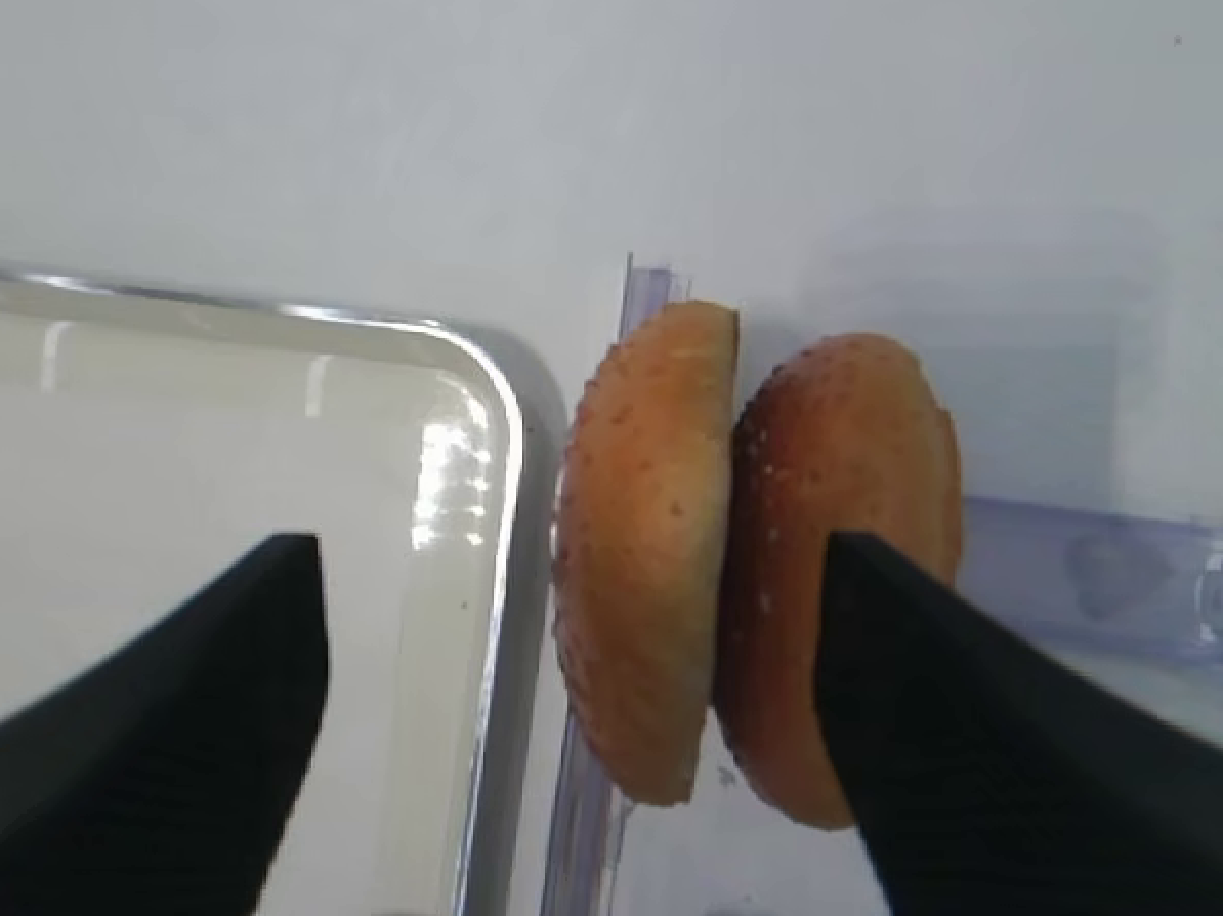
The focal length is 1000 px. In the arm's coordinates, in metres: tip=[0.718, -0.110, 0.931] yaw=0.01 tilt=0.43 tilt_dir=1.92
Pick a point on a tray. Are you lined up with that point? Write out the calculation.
Tray: at (119, 439)
Spot straight below the gripper: (601, 558)
Offset right in the picture ≈ -0.148 m
Offset up in the picture ≈ 0.015 m
Picture right, in the arm's axes = (cos(yaw), sin(yaw)) = (cos(0.01), sin(0.01)) = (1.000, 0.010)
Picture up, in the arm's axes = (-sin(yaw), cos(yaw)) = (-0.010, 1.000)
Move = offset right · picture right + offset up · picture up = -0.148 · (1.000, 0.010) + 0.015 · (-0.010, 1.000) = (-0.148, 0.014) m
Goal = tip + move = (0.718, -0.110) + (-0.148, 0.014) = (0.570, -0.096) m
Distance to move = √((-0.148)² + 0.014²) = 0.149 m
Lined up (within 0.02 m)? 0.149 ≥ 0.02, so no
